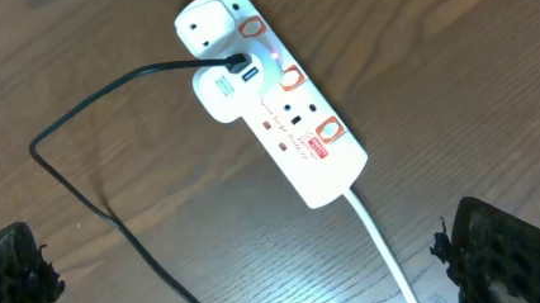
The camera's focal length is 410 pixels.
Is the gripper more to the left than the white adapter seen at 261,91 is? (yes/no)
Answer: yes
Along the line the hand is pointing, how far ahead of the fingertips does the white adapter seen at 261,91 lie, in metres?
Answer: approx. 0.228 m
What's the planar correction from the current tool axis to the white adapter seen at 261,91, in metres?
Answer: right by 0.023 m / down by 0.061 m
